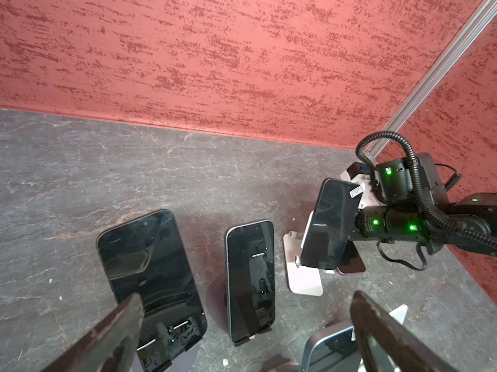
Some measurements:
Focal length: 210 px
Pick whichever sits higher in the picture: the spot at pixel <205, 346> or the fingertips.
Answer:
The fingertips.
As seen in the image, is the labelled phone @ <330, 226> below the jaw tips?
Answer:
No.
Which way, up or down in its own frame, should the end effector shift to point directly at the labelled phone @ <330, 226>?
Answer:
Down.
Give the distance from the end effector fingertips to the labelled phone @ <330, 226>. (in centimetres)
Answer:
28.5 centimetres.
